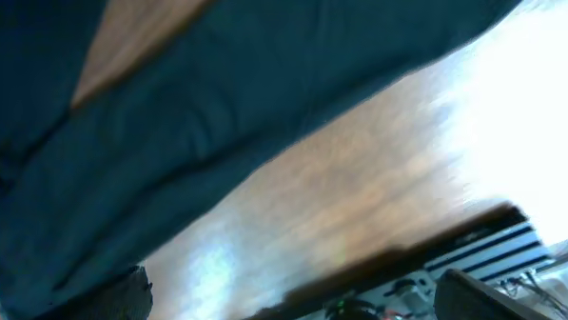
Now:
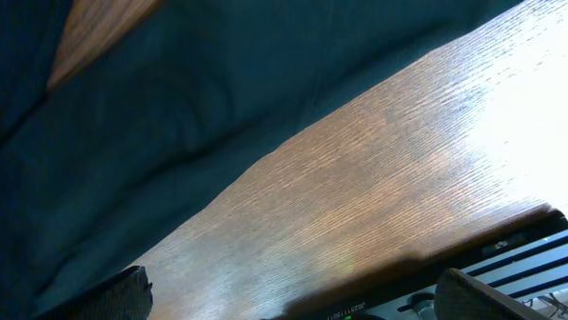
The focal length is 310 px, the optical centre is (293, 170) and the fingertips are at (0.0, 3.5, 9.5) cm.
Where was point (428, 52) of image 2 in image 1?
[404, 77]
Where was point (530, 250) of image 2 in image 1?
[494, 241]
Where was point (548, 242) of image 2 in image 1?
[509, 233]
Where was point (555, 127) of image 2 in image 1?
[510, 138]
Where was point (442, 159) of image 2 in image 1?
[419, 164]
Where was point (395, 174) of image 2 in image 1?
[379, 178]
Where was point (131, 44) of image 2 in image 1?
[148, 69]
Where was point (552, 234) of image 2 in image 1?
[511, 227]
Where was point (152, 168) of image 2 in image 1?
[165, 174]
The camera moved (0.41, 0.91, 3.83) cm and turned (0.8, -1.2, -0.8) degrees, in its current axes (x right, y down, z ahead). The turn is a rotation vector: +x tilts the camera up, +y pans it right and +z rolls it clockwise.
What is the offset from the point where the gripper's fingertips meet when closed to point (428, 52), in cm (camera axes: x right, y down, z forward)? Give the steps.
In image 1: (404, 77)
Lens distortion: small
Without the rotation = (404, 77) rotated by (-0.8, 1.2, 0.8) degrees = (412, 83)
Disparity in y = 83 - 52 = 31 px
Pixels from centre = 83 - 170 = -87 px
Depth = (focal length · move down - pixels from centre · move ahead) / disparity = (310 · 0.91 - (-87) · 3.83) / 31 = (282.1 - (-333.21)) / 31 = 615.31 / 31 = 19.8 cm
Right of the camera = (x - centre x) · depth / focal length = (428 - 293) · 19.8 / 310 = 8.6 cm
Down from the camera = (y - centre y) · depth / focal length = (52 - 170) · 19.8 / 310 = -7.5 cm
From the fingertips = (right, down, depth) - fingertips = (8.6, -7.5, 19.8) - (0.0, 3.5, 9.5) = (8.6, -11.0, 10.3) cm
Between the fingers? no
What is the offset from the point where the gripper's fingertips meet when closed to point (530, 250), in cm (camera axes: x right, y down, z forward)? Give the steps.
In image 1: (494, 241)
Lens distortion: small
Without the rotation = (494, 241) rotated by (-0.8, 1.2, 0.8) degrees = (503, 249)
Disparity in x = 503 - 530 = -27 px
Pixels from centre = 503 - 293 = 210 px
Depth = (focal length · move right - pixels from centre · move ahead) / disparity = (310 · 0.41 - 210 · 3.83) / (-27) = (127.1 - 804.3) / (-27) = -677.2 / (-27) = 25.1 cm
Right of the camera ≈ 19.5 cm
Down from the camera ≈ 6.6 cm
From the fingertips = (right, down, depth) - fingertips = (19.5, 6.6, 25.1) - (0.0, 3.5, 9.5) = (19.5, 3.1, 15.6) cm
Between the fingers? no
